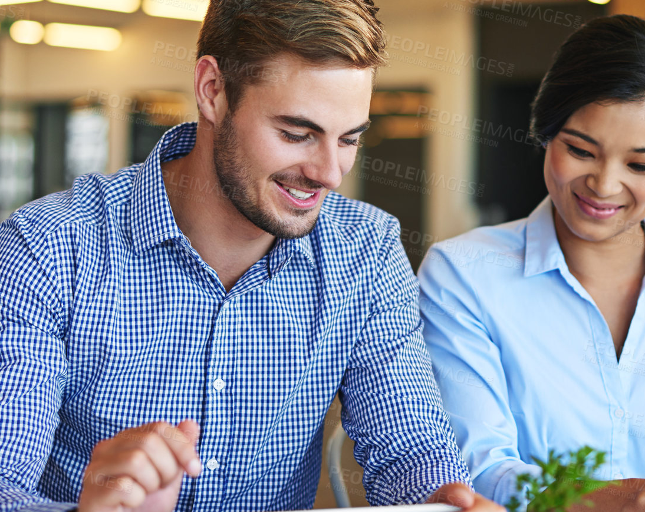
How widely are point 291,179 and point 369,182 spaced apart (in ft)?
23.8

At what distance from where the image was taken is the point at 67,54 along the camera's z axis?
8.76 m

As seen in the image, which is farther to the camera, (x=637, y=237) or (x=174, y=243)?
(x=637, y=237)

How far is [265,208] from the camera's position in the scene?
1.48 m

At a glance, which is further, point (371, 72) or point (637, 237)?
point (637, 237)

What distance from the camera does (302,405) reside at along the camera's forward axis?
1.56 m

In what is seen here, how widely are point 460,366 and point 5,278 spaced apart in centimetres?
83

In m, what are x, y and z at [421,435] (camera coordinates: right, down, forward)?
(0.16, 0.29, 1.43)

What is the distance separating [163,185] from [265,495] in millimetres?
578

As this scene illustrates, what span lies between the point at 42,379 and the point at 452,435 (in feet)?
2.18

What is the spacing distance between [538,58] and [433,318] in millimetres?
6365

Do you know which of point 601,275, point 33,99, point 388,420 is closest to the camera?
point 388,420

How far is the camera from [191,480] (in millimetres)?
1515

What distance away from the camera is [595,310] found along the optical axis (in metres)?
1.71

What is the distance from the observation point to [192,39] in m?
8.58

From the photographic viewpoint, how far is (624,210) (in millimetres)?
1666

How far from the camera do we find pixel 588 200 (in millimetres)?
1661

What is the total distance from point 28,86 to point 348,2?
7.77m

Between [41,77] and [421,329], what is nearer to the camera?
[421,329]

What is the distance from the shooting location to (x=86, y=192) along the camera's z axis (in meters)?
1.57

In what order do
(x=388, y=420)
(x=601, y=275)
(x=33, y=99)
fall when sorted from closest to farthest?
(x=388, y=420), (x=601, y=275), (x=33, y=99)

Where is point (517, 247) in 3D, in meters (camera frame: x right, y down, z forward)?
(0.41, -0.02, 1.79)

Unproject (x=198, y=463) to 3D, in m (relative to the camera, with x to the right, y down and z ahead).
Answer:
(-0.13, 0.23, 0.97)
